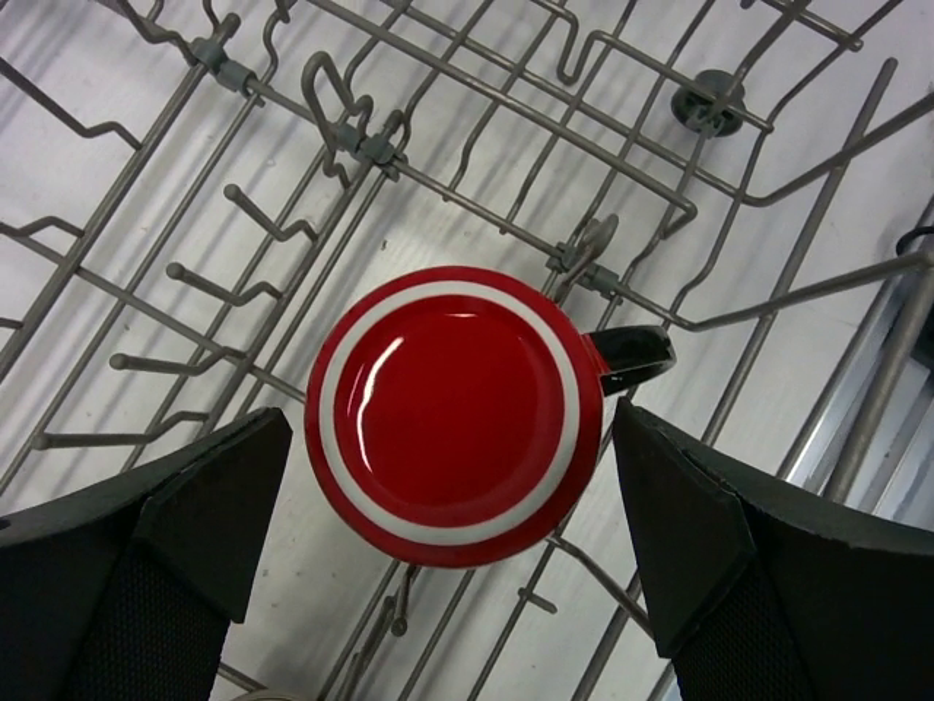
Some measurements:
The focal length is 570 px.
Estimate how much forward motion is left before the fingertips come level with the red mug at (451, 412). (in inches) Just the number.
0.4

